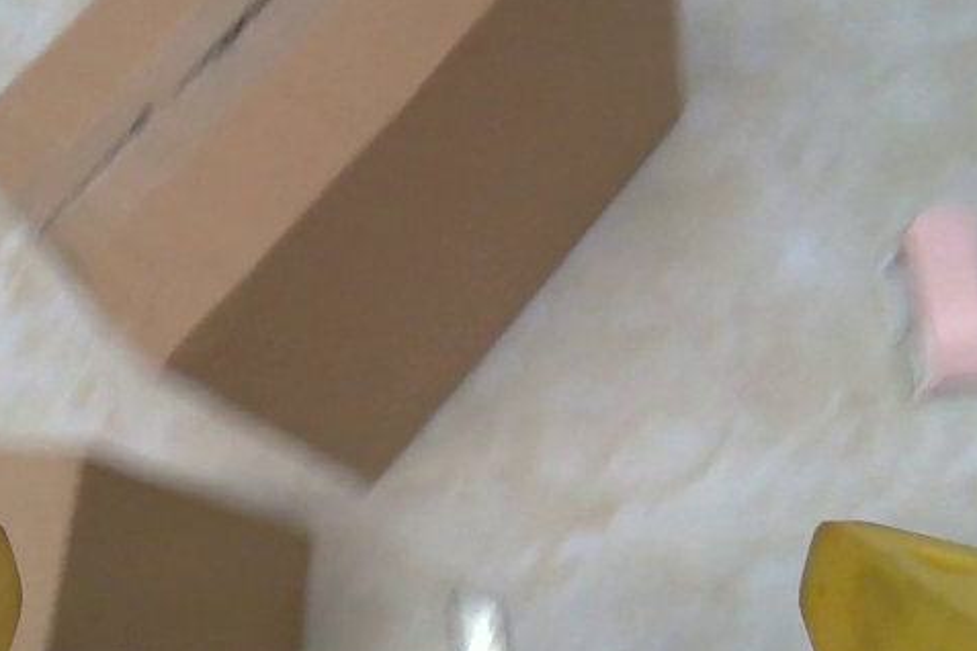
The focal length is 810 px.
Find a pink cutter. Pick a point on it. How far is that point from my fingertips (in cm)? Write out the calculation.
Where the fingertips would meet: at (411, 562), depth ≈ 9.3 cm
Pink cutter: at (959, 340), depth ≈ 27.9 cm
Ahead = object depth − fingertip depth = 27.9 − 9.3 = 18.6 cm
Right of the fingertips ≈ 19.3 cm
Down from the fingertips ≈ -0.6 cm
Straight-line distance = √(ahead² + right² + down²) = √(18.6² + 19.3² + (-0.6)²) = 26.8 cm
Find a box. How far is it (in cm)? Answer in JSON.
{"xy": [320, 142], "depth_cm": 22.5}
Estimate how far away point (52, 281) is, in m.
0.45
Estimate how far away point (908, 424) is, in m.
0.30
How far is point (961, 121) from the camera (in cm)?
34.5
